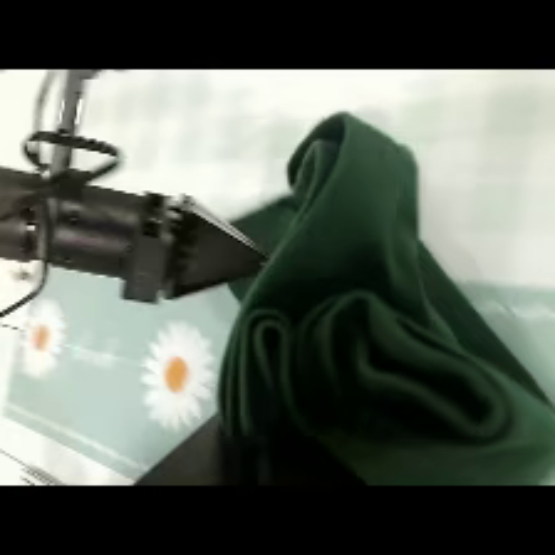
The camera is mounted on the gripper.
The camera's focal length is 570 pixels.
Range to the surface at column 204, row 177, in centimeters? ~67.7 cm
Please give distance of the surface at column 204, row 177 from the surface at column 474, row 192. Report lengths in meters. ~0.322 m
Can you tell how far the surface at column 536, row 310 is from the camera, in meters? ~0.420 m
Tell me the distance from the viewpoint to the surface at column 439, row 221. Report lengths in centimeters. ~48.1 cm
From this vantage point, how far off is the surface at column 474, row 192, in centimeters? ~46.6 cm
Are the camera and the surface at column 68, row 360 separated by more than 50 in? no
